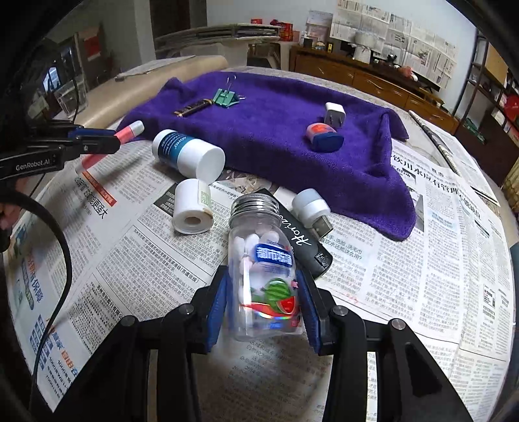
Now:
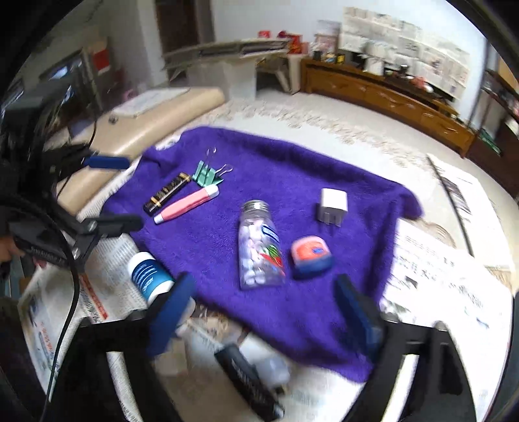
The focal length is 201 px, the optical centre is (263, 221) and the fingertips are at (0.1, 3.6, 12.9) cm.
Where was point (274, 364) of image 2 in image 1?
[310, 195]
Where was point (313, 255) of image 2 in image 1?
[326, 130]
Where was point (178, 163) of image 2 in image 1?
[197, 93]
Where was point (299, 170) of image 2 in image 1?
[301, 99]
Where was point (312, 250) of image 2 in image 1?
[324, 128]
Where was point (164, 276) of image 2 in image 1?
[194, 138]
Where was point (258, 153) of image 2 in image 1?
[267, 88]
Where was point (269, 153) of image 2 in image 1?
[276, 88]
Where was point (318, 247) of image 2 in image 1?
[328, 128]
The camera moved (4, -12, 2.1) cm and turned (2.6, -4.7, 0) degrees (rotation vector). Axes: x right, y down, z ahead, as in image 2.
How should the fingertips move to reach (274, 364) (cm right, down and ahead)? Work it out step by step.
Same point in image 1: (310, 195)
Lens distortion: too large to triangulate
Depth by eye ≈ 12.0 cm
Right of the camera ≈ 0.8 cm
Down from the camera ≈ 10.4 cm
Offset = (right, down, depth) - fingertips = (0.8, 10.4, 12.0) - (0.1, 3.6, 12.9) = (0.7, 6.8, -0.9) cm
Would the fingertips close on that exact spot? no
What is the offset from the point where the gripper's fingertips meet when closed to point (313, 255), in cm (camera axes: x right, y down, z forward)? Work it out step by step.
Same point in image 1: (326, 130)
Lens distortion: too large to triangulate
Depth by eye ≈ 17.1 cm
Right of the camera ≈ 4.4 cm
Down from the camera ≈ 3.0 cm
Offset = (right, down, depth) - fingertips = (4.4, 3.0, 17.1) - (0.1, 3.6, 12.9) = (4.3, -0.6, 4.2) cm
Would the fingertips close on that exact spot? no
